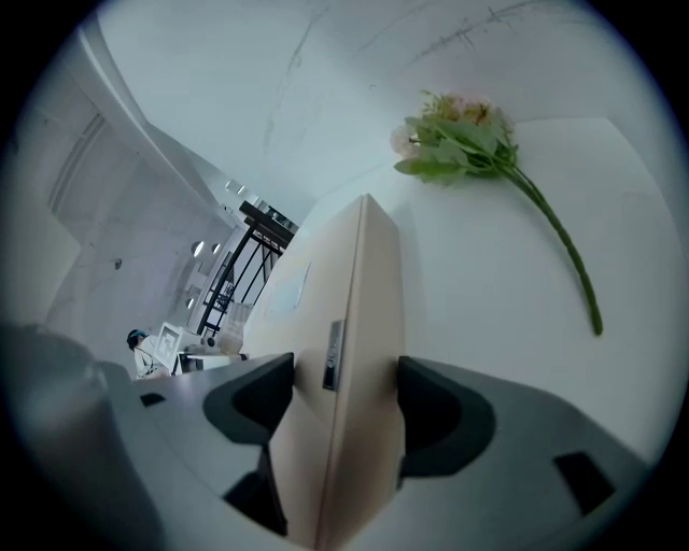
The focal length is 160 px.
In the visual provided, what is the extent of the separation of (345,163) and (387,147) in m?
0.138

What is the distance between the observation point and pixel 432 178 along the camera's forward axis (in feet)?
0.447

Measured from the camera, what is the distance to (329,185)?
51.3cm

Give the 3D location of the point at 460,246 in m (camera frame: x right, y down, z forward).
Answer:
(0.089, -0.023, 0.112)

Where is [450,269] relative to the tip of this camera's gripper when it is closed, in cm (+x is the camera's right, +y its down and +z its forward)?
(8.5, -5.8, 0.4)

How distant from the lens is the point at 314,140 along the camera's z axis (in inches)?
13.60

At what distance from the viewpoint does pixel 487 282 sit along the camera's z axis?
0.086 metres

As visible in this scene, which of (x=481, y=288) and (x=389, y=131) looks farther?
(x=389, y=131)

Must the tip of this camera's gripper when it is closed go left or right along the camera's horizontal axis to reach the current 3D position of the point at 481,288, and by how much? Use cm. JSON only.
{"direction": "right", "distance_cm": 9.4}

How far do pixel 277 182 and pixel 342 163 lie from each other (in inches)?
17.86

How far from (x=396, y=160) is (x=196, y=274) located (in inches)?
308.24

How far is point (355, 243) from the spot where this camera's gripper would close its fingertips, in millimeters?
76

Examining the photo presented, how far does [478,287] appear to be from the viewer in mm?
89

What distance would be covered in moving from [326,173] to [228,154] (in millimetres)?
614

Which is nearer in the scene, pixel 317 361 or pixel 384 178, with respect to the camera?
pixel 317 361

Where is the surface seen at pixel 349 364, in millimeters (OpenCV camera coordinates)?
(1, 42, 72)

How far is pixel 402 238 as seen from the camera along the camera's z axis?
16.3cm

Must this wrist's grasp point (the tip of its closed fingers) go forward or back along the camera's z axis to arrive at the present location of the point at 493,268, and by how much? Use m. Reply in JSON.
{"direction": "back", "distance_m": 0.021}

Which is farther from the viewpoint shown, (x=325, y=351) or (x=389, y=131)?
(x=389, y=131)

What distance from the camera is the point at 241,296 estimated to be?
2.116 m

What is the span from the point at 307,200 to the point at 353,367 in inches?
30.39

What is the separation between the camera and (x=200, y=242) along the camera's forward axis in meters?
3.872

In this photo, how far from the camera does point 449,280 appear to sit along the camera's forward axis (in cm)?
10.7

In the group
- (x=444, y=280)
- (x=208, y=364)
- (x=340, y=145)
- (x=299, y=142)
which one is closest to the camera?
(x=444, y=280)

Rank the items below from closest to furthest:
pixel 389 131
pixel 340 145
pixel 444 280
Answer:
1. pixel 444 280
2. pixel 389 131
3. pixel 340 145

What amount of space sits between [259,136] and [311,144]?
0.732 feet

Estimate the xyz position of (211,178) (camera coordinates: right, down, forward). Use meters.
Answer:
(-2.933, -2.124, 2.592)
